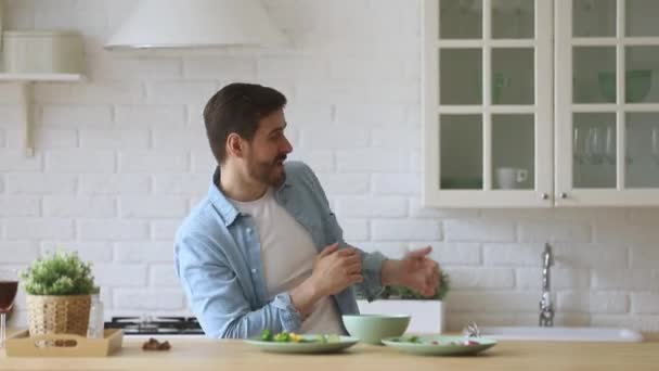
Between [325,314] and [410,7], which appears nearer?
[325,314]

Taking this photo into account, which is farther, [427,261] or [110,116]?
[110,116]

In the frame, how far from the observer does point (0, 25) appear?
194 inches

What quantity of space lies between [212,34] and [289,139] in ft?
2.20

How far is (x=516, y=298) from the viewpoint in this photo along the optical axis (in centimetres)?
493

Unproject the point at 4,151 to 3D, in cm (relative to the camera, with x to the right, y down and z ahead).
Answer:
(-125, -13, 499)

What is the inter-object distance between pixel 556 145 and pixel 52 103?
1.92m

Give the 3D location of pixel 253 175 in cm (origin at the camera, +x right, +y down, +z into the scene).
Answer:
(-22, -3, 381)

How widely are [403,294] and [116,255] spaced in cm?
113

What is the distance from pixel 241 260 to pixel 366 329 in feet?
2.38

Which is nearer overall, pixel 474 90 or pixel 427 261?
pixel 427 261

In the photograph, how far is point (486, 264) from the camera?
4.93 metres

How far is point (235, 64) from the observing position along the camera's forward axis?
16.2 feet

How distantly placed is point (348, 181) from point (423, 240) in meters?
0.36

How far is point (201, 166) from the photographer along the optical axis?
16.3ft

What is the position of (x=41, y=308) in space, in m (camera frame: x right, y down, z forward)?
(-0.66, 0.28, 2.95)

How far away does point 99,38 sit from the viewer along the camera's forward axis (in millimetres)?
4988

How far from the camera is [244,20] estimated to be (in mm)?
4453

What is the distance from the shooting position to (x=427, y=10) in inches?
181

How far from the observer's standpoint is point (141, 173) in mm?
4977

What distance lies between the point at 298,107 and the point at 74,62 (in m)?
0.86
